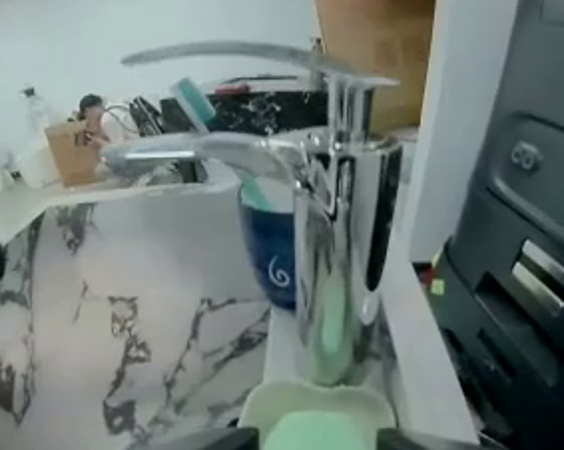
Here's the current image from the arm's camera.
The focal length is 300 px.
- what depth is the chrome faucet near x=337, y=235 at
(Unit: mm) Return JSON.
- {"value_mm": 115}
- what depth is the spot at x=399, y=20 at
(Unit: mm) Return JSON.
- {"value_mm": 774}
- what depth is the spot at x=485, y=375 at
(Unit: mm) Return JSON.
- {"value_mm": 418}
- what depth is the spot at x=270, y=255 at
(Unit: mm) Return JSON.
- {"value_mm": 201}
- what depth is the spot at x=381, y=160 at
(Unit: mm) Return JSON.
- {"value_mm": 104}
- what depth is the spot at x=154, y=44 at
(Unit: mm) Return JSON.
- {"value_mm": 3032}
